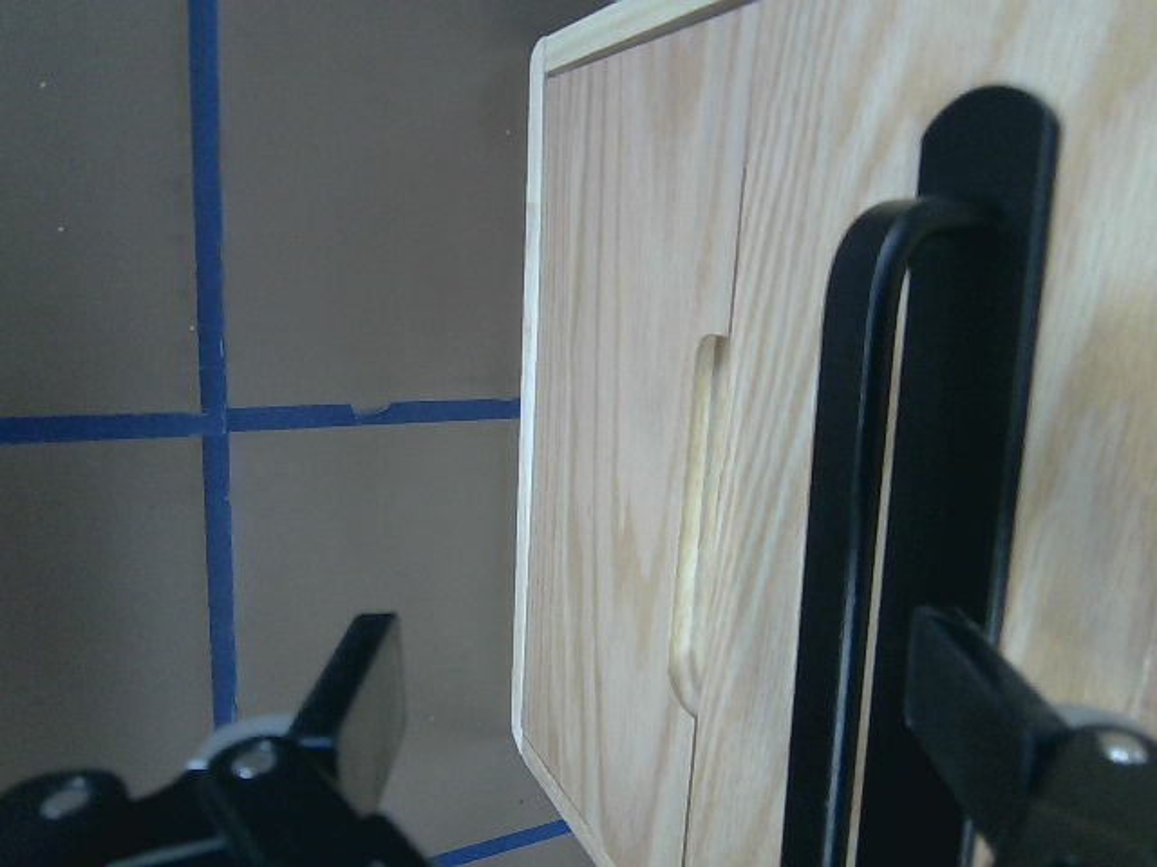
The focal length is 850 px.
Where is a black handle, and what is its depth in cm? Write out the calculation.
Pixel: (966, 242)
Opposite edges: (812, 467), (1015, 490)
Apparent size = sqrt((1015 - 812)^2 + (490 - 467)^2) = 204 px
Physical size: about 3.9 cm
Distance = focal length * physical size / apparent size = 850 * 3.9 / 204 = 16.2 cm
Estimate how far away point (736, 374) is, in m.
0.24
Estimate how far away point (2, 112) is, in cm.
28.5
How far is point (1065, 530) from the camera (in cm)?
15.6
